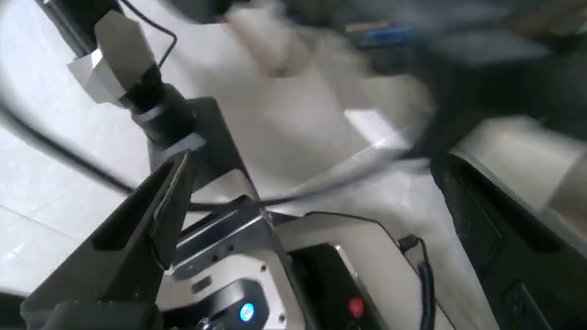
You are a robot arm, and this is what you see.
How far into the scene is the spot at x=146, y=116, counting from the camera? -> 16.1 inches
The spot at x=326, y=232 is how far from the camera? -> 25.4 inches
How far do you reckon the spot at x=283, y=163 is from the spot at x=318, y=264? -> 16.2 inches
